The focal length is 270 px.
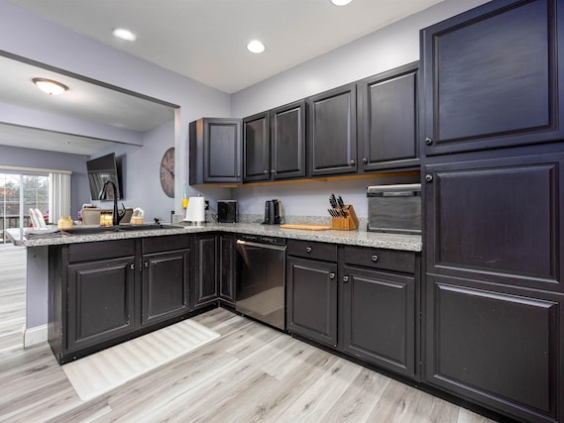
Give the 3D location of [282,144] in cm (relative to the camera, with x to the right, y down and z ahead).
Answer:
(1, -69, 271)

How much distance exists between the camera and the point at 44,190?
7.39m

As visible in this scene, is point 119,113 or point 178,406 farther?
point 119,113

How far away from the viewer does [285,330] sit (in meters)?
2.31

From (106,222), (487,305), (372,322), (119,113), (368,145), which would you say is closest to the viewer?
(487,305)

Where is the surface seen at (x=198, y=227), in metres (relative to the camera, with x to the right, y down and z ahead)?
(-0.85, 0.16, 2.71)

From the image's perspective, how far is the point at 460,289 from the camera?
1.43 metres

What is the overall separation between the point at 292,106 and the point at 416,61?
1125mm

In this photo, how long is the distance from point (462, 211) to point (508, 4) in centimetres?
104

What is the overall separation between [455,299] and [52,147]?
906 centimetres

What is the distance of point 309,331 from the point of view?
6.88ft

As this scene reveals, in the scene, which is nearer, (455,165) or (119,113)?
(455,165)

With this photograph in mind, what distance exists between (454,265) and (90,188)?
8.97 m

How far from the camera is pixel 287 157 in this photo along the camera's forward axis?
8.76ft

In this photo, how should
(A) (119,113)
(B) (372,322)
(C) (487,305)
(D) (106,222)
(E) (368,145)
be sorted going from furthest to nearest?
(A) (119,113)
(D) (106,222)
(E) (368,145)
(B) (372,322)
(C) (487,305)

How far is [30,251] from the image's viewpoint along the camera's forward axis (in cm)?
221

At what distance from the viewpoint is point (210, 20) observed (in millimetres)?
2252

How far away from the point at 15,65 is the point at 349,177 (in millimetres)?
3918

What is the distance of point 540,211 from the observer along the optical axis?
4.04ft

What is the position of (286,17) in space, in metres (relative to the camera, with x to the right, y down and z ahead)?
(0.04, -1.62, 2.21)

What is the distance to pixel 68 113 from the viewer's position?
4.73 m

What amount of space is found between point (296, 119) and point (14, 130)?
6.16m

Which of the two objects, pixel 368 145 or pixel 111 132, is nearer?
pixel 368 145
